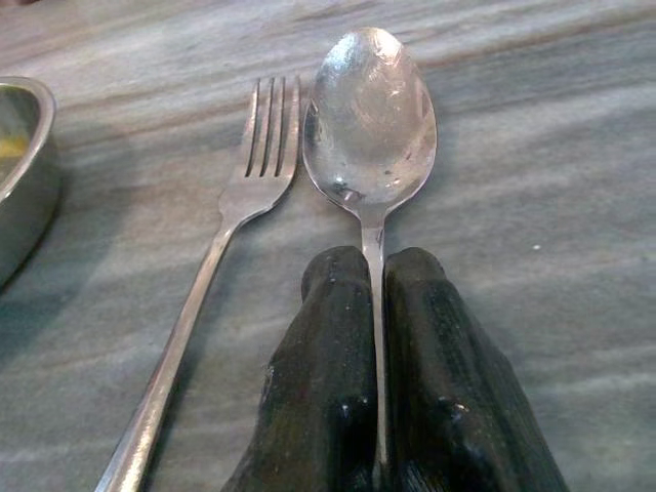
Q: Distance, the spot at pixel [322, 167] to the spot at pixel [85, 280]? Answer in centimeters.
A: 7.7 cm.
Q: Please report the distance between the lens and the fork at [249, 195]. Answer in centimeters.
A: 12.5 cm.
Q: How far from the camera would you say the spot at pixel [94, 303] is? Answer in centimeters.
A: 11.3 cm.
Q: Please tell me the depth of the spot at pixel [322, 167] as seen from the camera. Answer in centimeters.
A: 12.6 cm.
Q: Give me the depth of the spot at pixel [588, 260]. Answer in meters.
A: 0.092 m.
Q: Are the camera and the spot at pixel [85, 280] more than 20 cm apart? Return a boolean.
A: False
